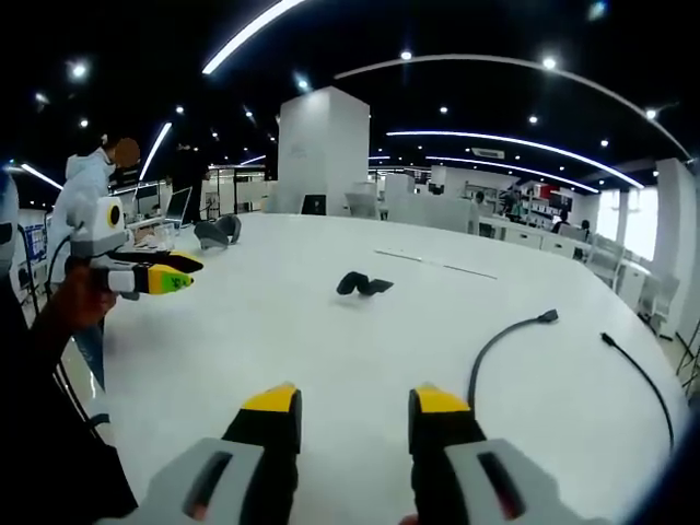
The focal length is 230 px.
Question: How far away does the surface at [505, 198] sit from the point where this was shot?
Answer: 4.54 m

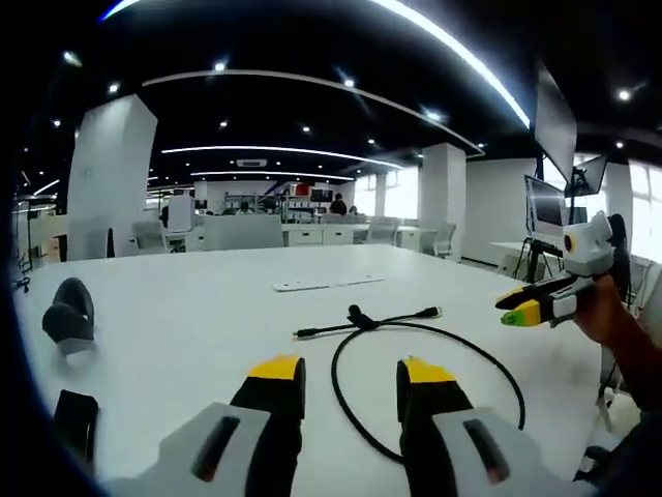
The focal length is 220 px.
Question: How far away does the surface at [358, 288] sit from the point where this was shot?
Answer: 0.53 m

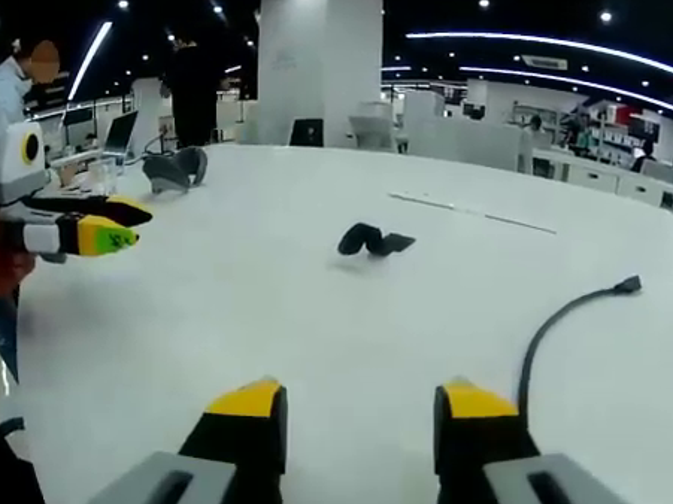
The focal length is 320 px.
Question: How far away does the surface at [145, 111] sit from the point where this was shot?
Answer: 4.97 m

